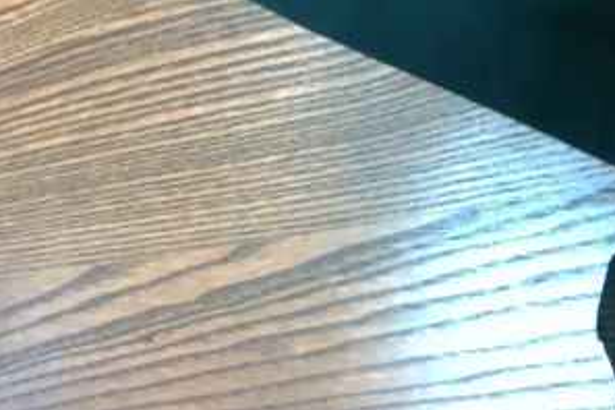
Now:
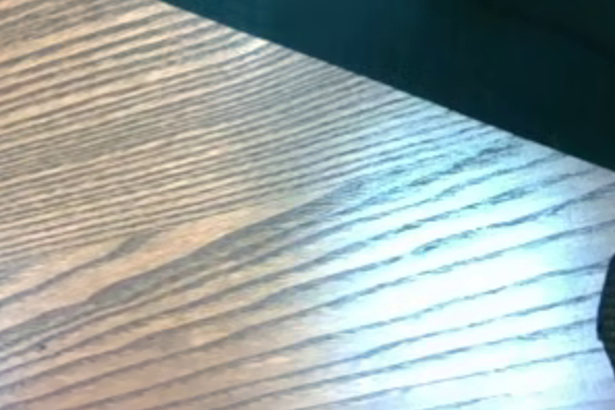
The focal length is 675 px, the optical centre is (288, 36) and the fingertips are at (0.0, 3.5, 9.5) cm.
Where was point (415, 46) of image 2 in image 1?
[541, 83]
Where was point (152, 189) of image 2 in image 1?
[269, 200]
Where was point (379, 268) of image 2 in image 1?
[487, 295]
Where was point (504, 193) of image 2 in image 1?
out of view
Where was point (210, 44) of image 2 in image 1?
[338, 67]
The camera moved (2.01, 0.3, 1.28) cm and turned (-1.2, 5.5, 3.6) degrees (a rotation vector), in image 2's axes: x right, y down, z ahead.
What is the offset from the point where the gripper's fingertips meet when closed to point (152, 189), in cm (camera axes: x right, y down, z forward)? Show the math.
Same point in image 1: (269, 200)
Lens distortion: small
Without the rotation = (269, 200) rotated by (1.2, -5.5, -3.6) degrees = (214, 189)
Disparity in x = 214 - 152 = 62 px
Pixels from centre = 214 - 288 = -74 px
Depth = (focal length * move right - pixels from centre * move ahead) / disparity = (675 * 2.01 - (-74) * 1.28) / 62 = (1356.75 - (-94.72)) / 62 = 1451.47 / 62 = 23.4 cm
Right of the camera = (x - centre x) * depth / focal length = (152 - 288) * 23.4 / 675 = -4.7 cm
Down from the camera = (y - centre y) * depth / focal length = (189 - 36) * 23.4 / 675 = 5.3 cm
Offset = (right, down, depth) - fingertips = (-4.7, 5.3, 23.4) - (0.0, 3.5, 9.5) = (-4.7, 1.8, 13.9) cm
Is that point where the fingertips would close? no
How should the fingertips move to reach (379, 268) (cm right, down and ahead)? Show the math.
Same point in image 1: (487, 295)
Lens distortion: small
Without the rotation = (487, 295) rotated by (1.2, -5.5, -3.6) degrees = (432, 262)
Disparity in x = 432 - 379 = 53 px
Pixels from centre = 432 - 288 = 144 px
Depth = (focal length * move right - pixels from centre * move ahead) / disparity = (675 * 2.01 - 144 * 1.28) / 53 = (1356.75 - 184.32) / 53 = 1172.43 / 53 = 22.1 cm
Right of the camera = (x - centre x) * depth / focal length = (379 - 288) * 22.1 / 675 = 3.0 cm
Down from the camera = (y - centre y) * depth / focal length = (268 - 36) * 22.1 / 675 = 7.6 cm
Offset = (right, down, depth) - fingertips = (3.0, 7.6, 22.1) - (0.0, 3.5, 9.5) = (3.0, 4.1, 12.6) cm
Is that point where the fingertips would close? no
